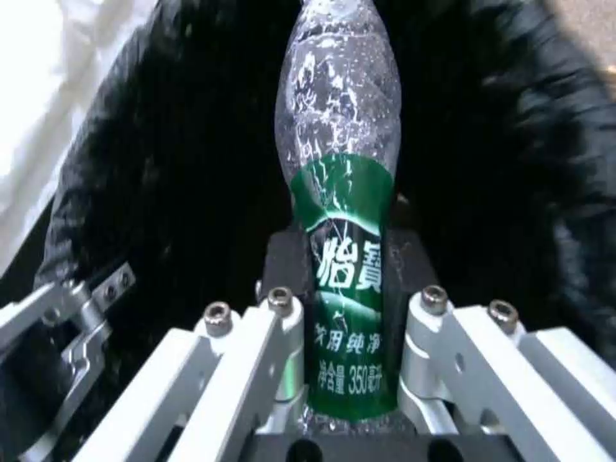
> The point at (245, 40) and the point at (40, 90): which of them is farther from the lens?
My answer is the point at (40, 90).
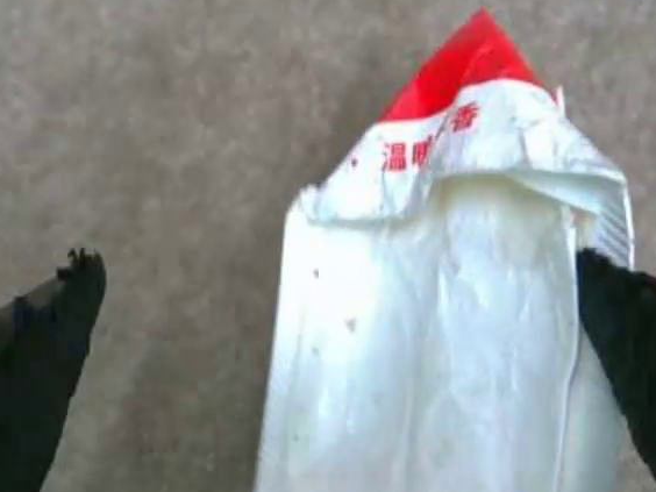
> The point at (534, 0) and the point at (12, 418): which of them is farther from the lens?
My answer is the point at (534, 0).
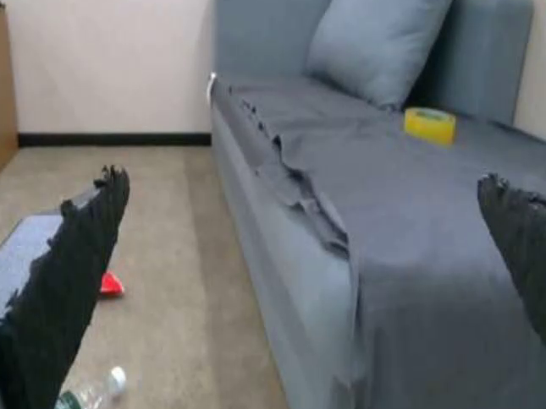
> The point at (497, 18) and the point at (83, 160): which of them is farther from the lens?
My answer is the point at (83, 160).
